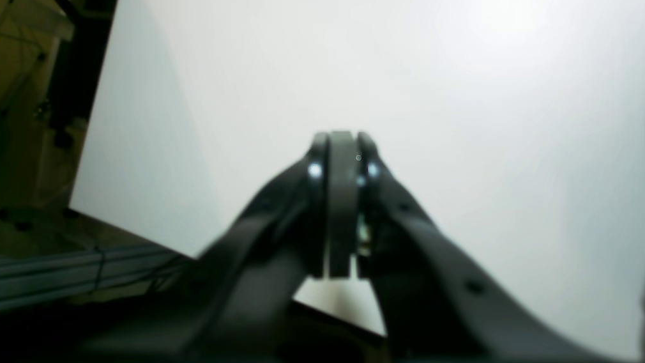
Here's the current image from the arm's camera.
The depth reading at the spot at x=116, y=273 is 60 cm.
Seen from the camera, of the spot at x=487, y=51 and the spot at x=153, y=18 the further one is the spot at x=153, y=18.
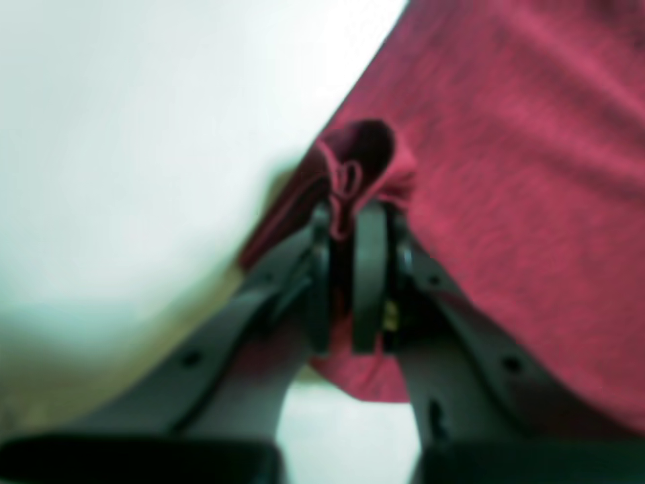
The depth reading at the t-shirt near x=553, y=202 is 17 cm.
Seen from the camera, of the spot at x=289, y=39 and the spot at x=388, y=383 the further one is the spot at x=388, y=383.
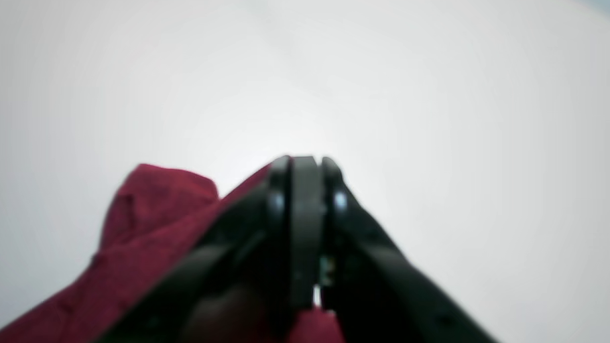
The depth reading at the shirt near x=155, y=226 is 17 cm.
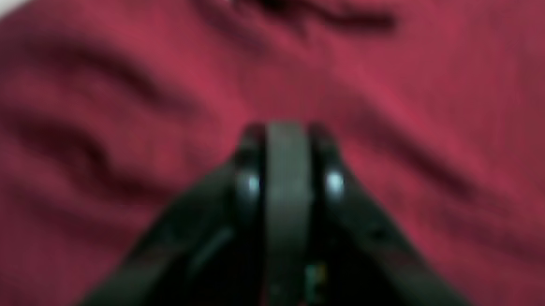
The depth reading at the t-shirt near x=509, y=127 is 21 cm.
